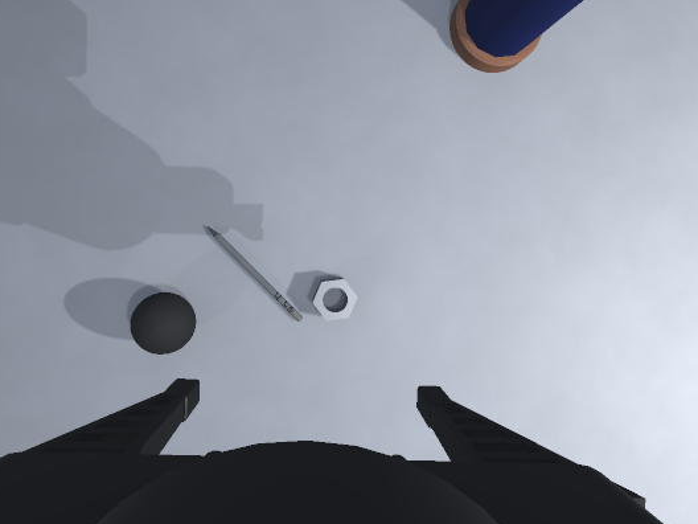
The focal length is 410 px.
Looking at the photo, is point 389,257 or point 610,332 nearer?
point 389,257

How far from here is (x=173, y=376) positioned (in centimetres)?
40.4

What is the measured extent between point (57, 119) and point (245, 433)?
35.8 centimetres

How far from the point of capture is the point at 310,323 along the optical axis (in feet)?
1.374

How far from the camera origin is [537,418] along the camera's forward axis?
456mm

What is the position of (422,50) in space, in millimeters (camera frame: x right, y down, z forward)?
(74, -215, 417)

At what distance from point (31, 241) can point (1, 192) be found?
0.174ft

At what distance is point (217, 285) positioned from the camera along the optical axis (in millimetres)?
405

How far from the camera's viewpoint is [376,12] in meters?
0.409

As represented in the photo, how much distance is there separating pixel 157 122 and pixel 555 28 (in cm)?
41.8

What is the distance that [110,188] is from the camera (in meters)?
0.386

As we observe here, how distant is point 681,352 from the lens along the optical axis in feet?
1.551

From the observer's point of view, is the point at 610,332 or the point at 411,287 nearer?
the point at 411,287

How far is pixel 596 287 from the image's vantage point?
0.456m

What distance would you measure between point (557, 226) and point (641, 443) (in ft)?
0.851

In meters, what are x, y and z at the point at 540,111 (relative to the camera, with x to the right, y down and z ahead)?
(0.199, -0.158, 0.436)

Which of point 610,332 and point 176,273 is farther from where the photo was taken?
point 610,332
